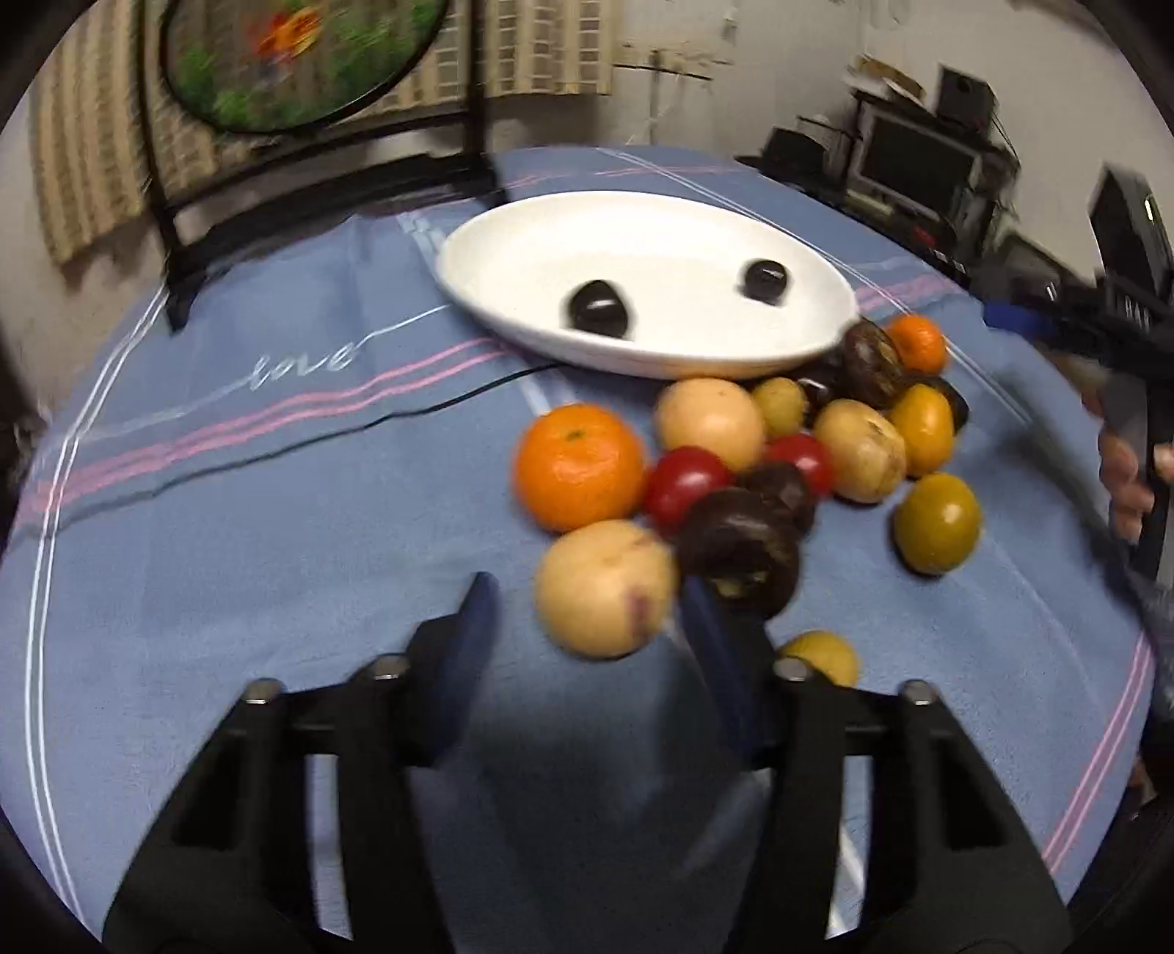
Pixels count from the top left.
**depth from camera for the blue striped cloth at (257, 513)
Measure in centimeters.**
Approximately 14.5 centimeters.

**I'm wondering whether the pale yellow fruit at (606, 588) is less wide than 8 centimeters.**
Yes

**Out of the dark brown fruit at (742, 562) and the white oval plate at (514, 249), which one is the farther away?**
The white oval plate, it's more distant.

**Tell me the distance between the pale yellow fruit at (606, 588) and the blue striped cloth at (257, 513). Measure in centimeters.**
~14.1 centimeters

